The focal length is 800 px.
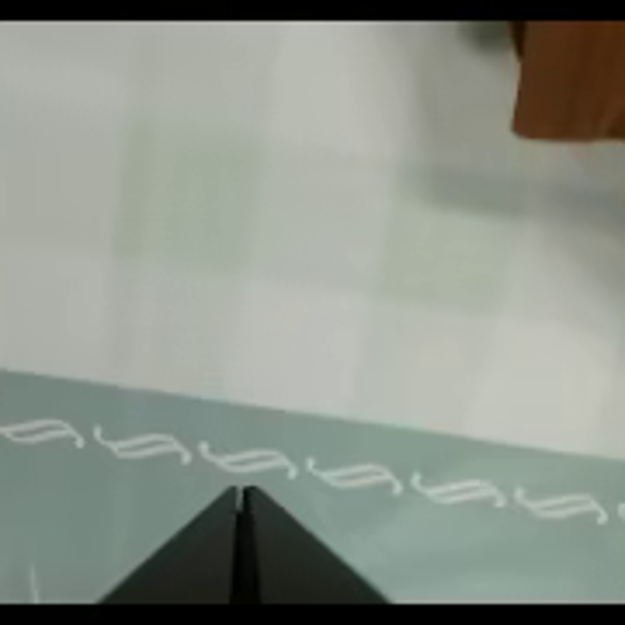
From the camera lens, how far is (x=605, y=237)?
0.858ft

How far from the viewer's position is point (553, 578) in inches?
11.72

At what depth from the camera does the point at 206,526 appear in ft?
0.54

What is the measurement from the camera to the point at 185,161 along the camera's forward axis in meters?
0.24

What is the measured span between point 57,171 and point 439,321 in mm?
130

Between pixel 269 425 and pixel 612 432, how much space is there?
11.7 centimetres

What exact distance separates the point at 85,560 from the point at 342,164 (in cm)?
16.6

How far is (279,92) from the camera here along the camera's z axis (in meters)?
0.24

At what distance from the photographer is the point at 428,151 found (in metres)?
0.25

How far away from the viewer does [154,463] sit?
269 mm

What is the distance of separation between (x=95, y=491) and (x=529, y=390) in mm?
153

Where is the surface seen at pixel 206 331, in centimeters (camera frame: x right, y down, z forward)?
(-3.5, 0.6, 25.8)

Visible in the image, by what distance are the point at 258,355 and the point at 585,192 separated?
0.11m

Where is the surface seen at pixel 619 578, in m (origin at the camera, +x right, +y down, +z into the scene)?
(0.112, 0.098, 0.300)

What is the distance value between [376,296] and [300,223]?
0.113 feet

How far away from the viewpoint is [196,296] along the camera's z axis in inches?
10.01

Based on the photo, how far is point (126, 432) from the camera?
265 millimetres

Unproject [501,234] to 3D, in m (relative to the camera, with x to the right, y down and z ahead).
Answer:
(0.059, -0.024, 0.258)
